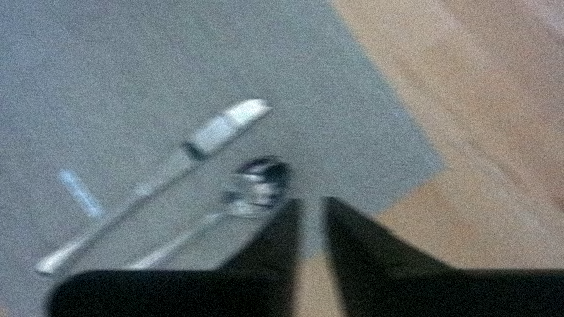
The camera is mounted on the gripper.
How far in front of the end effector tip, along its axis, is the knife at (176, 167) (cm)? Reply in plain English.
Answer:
The approach depth from the fingertips to the knife at (176, 167) is about 10.8 centimetres.
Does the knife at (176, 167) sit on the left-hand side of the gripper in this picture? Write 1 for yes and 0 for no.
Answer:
1
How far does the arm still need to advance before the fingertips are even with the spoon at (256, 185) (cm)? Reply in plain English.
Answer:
The forward distance from the fingertips along the gripper's axis to the spoon at (256, 185) is 9.2 centimetres.
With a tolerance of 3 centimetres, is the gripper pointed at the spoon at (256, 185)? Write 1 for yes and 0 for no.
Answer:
0
